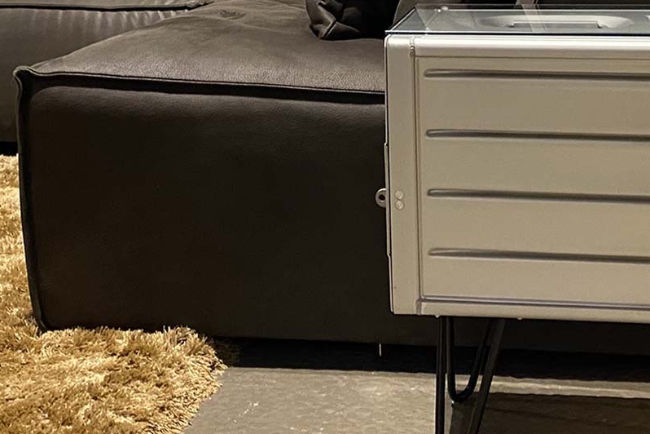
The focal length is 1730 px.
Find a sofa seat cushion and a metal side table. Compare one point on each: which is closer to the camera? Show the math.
Sofa seat cushion: at (210, 177), depth ≈ 236.6 cm
Metal side table: at (590, 183), depth ≈ 192.5 cm
Comparison: 192.5 < 236.6
Closer to the camera: metal side table
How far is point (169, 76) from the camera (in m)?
2.397
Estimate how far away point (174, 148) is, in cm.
237.2
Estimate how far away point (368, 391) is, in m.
2.303
